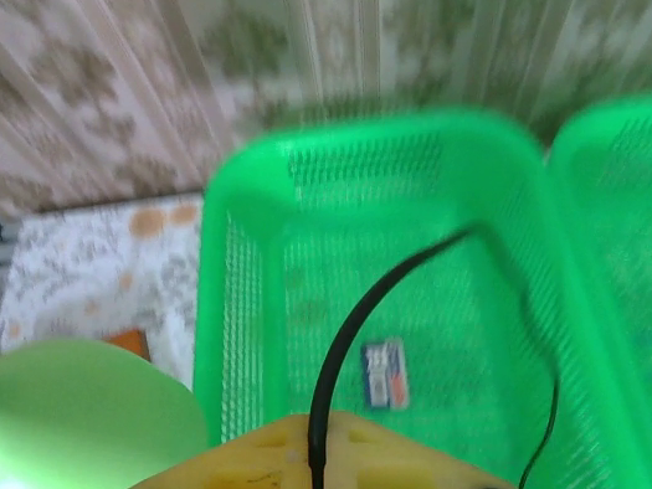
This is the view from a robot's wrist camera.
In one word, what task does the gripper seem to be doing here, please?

Picking

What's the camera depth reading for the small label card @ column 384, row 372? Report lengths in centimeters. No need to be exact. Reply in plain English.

Roughly 40 cm from the viewpoint.

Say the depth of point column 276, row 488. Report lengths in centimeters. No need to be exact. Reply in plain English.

Depth: 7 cm.

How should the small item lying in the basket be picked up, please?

Gently, gripping its opposite long sides.

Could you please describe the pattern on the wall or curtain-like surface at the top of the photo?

It has vertical stripes with a floral or leafy design on a pale background.

